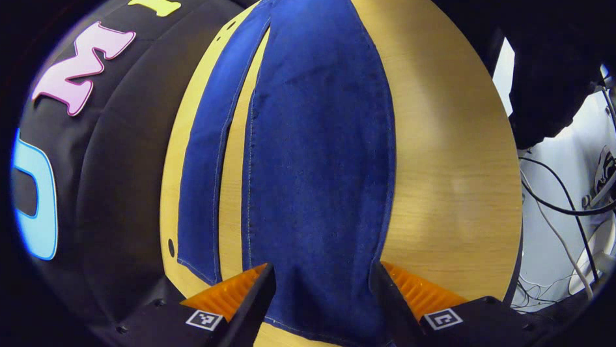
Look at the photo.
Is the separation between the jeans at (317,155) and the camera under 50 cm? Reply YES or NO.
YES
Compute the norm of the vector from the jeans at (317,155) to the point at (447,59). In cm, please. Digits only.
17.2
In this image, is the point at (412,318) over 20 cm away from the camera? Reply YES or NO.
NO
Is the point at (154,175) less than 28 cm from the camera? Reply YES or NO.
NO
Checking: how far is the point at (197,284) from my camera right now? In cm, please. Digits only.
32.2
